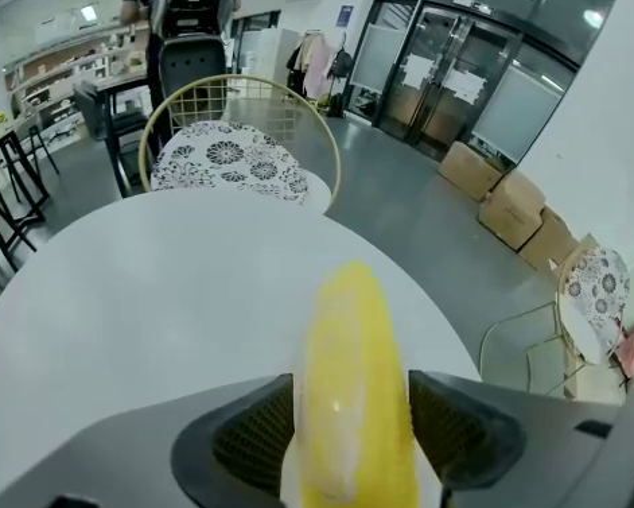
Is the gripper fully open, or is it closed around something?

Closed around an object.

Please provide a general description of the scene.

A gripper with dark, textured fingers holds a yellow, elongated object resembling a corn cob in front of a round white table. Around the table are chairs with floral-patterned cushions, and cardboard boxes stand along the wall on the right. Glass doors, hanging garments and shelving are visible in the background.

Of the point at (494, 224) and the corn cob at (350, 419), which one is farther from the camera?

the point at (494, 224)

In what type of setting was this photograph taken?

An indoor room with tables and chairs.

